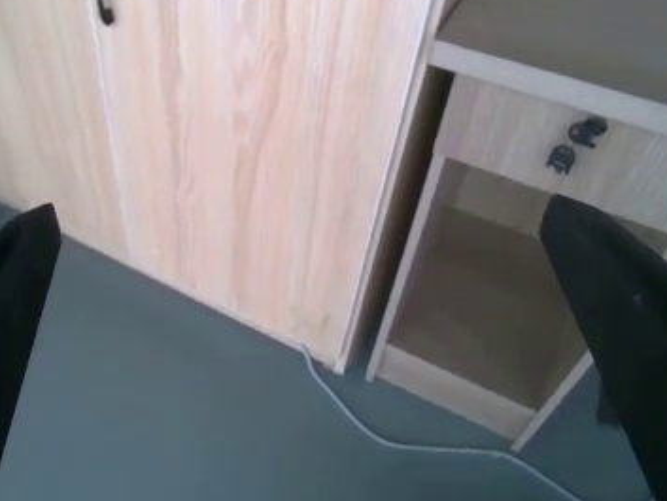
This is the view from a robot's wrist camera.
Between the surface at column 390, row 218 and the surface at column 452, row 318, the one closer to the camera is the surface at column 390, row 218.
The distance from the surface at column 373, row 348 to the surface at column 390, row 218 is thirty centimetres.
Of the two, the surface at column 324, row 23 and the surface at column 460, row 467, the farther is the surface at column 460, row 467.
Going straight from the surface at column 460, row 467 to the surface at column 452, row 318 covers twenty-five centimetres.
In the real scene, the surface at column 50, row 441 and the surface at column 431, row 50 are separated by eighty-four centimetres, point to point.
